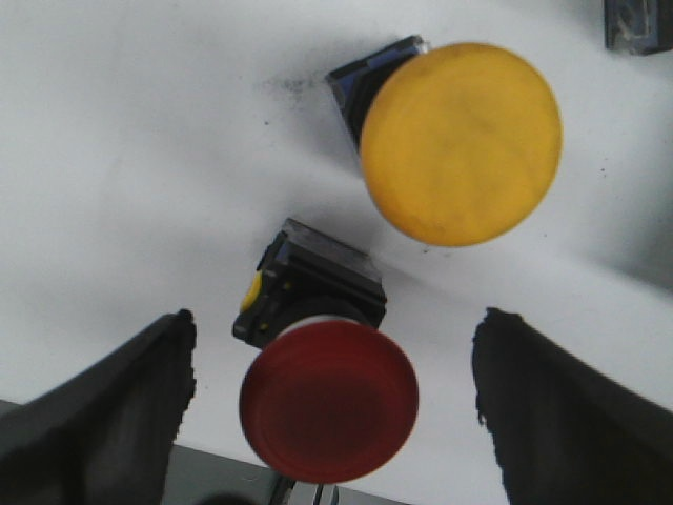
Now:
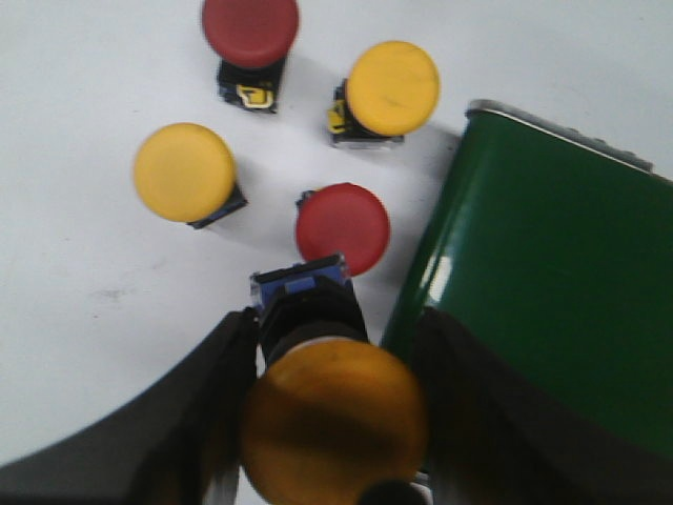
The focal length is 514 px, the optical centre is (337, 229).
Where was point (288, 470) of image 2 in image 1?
moved
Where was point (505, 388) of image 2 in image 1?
on the gripper
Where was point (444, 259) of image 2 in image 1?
out of view
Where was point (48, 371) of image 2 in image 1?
[193, 206]
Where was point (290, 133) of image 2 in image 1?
out of view
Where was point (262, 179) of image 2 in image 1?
out of view
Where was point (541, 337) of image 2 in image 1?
out of view
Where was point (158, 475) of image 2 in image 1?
on the gripper
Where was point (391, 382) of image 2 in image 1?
moved
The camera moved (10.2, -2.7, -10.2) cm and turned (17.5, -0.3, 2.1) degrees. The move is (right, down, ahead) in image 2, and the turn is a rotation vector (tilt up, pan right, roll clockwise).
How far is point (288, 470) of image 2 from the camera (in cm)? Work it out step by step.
In image 1: it moved, so can't triangulate
Estimated depth ≈ 10.0 cm
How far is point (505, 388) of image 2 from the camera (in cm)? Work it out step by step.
In image 1: it moves with the camera, so can't triangulate
Estimated depth ≈ 8.6 cm
